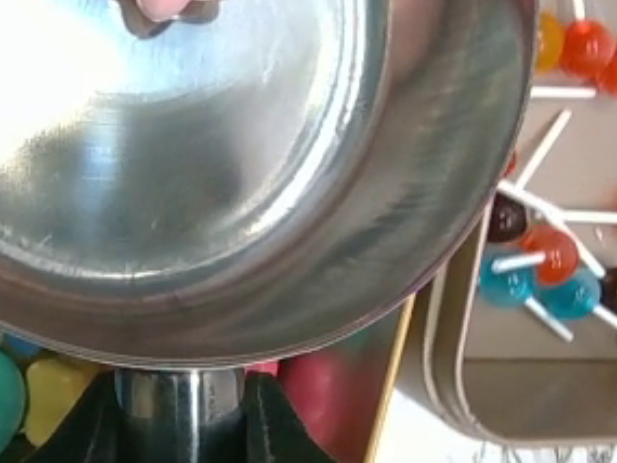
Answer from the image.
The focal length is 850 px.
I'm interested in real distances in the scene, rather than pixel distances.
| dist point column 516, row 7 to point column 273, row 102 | 4 centimeters |
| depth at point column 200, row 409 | 11 centimeters |
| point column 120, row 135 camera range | 14 centimeters |
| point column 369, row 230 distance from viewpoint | 15 centimeters |
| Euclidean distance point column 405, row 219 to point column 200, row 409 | 5 centimeters |
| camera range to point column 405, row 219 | 15 centimeters |
